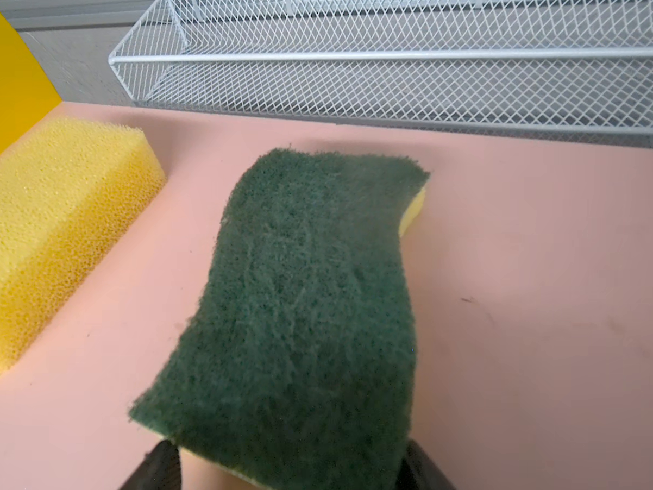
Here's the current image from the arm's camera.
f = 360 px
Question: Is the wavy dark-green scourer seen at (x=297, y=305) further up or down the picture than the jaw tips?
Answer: up

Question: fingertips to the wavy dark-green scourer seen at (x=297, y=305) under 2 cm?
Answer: no

